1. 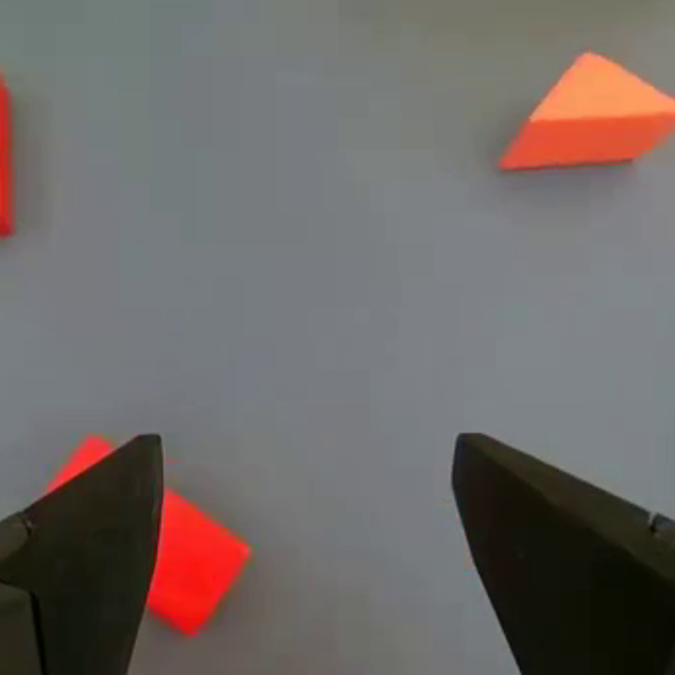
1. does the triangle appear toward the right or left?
right
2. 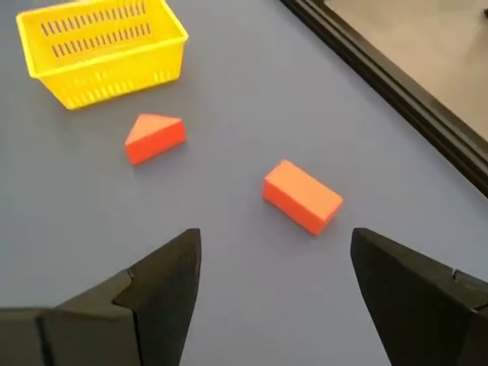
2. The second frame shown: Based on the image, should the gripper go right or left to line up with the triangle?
left
